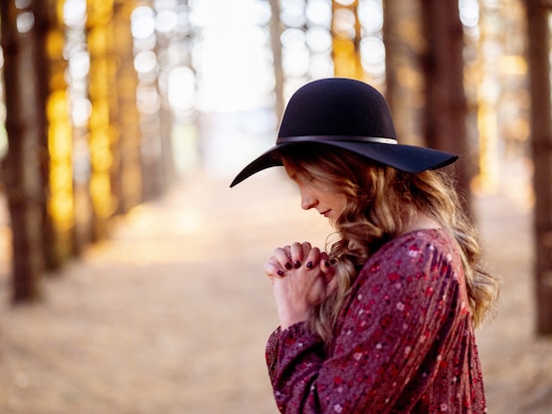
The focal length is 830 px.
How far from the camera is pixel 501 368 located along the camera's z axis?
758cm

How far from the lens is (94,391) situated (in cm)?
786

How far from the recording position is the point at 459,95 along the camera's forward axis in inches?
357

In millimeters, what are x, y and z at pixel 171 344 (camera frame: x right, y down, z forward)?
(-1263, 1667, 10034)

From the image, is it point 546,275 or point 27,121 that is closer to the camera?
point 546,275

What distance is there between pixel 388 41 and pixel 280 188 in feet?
68.6

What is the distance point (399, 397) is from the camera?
72.0 inches

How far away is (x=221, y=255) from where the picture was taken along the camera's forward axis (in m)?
17.4

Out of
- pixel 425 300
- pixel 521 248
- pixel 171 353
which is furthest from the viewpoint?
pixel 521 248

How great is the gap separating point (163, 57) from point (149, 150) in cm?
516

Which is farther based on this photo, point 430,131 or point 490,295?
point 430,131

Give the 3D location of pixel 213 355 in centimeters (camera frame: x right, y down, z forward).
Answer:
(-72, 171, 955)

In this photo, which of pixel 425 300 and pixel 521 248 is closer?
pixel 425 300

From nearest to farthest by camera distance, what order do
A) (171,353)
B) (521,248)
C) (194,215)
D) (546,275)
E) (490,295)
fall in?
(490,295) → (546,275) → (171,353) → (521,248) → (194,215)

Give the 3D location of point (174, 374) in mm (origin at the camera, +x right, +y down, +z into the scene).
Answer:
(-1067, 1764, 8727)

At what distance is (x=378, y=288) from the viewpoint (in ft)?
5.74

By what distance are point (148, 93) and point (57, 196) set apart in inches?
682

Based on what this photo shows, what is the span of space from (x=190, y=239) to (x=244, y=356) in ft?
35.3

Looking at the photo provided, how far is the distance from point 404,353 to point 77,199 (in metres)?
16.3

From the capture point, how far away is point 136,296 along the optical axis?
511 inches

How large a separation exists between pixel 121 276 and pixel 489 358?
27.0 feet

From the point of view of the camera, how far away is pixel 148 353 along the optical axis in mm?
9576

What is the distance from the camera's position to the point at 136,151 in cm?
2606
